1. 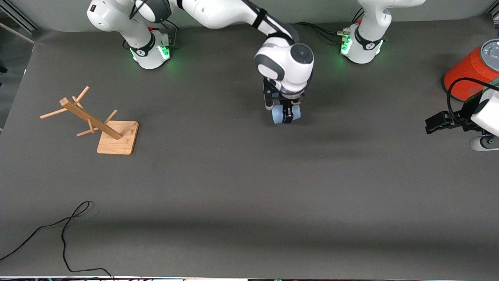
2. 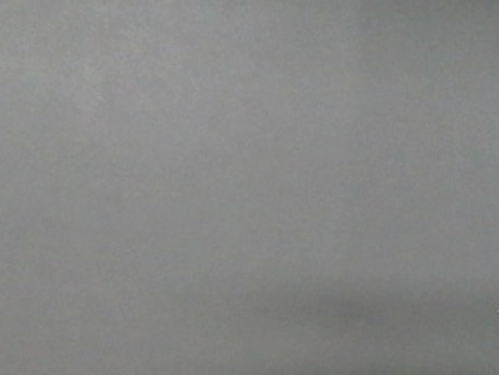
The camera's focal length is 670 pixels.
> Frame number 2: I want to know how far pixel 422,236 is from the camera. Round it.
56 cm
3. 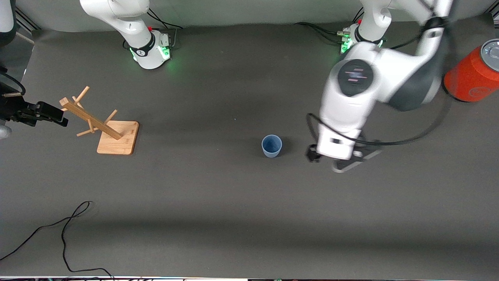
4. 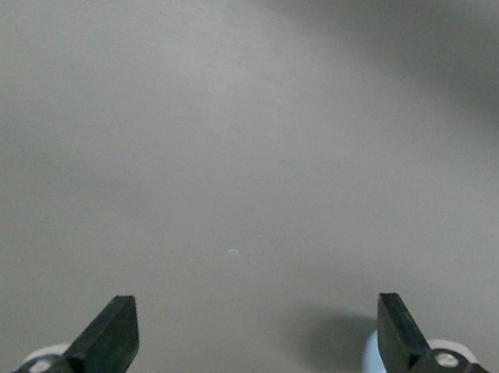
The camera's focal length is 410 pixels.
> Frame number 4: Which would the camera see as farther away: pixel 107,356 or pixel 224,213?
pixel 224,213
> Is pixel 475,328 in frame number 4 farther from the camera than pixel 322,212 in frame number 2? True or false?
false
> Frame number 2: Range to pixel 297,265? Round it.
56 cm
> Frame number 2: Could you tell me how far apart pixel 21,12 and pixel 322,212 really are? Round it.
29 cm
